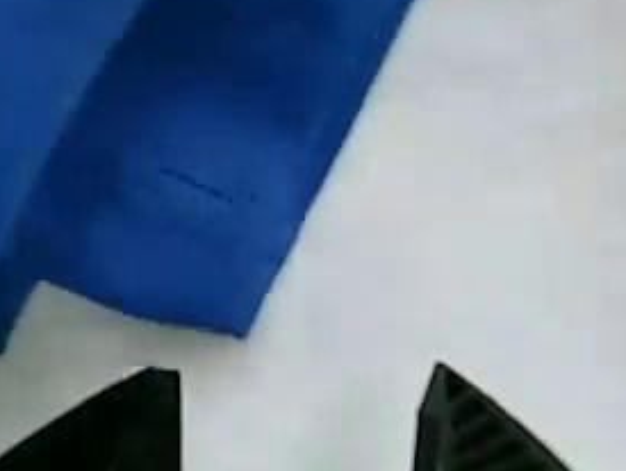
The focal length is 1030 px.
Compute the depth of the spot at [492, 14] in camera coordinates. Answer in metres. 0.14 m
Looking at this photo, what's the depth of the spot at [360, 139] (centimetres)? 14 cm
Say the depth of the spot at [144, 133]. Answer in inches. 6 in
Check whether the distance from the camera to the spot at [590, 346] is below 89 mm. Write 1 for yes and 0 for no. 0
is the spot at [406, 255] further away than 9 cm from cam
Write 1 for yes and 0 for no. 1
